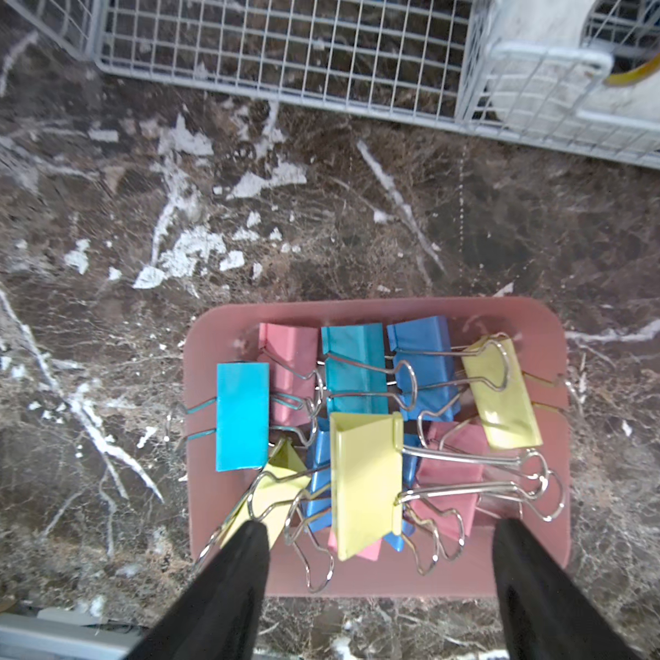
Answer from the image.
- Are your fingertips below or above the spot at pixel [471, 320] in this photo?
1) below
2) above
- 1
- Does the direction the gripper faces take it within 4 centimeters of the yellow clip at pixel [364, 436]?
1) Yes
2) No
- 1
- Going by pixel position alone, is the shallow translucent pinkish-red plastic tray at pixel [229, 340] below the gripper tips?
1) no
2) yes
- 1
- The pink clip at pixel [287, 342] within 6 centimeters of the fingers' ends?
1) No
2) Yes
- 1
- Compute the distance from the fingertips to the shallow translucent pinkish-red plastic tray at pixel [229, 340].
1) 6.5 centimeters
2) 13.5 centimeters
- 2
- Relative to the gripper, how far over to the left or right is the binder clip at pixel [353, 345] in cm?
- Left by 1.3 centimeters.
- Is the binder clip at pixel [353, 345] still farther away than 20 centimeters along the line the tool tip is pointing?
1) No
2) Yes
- 1
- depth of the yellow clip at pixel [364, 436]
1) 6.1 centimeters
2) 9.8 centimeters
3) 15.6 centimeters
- 3
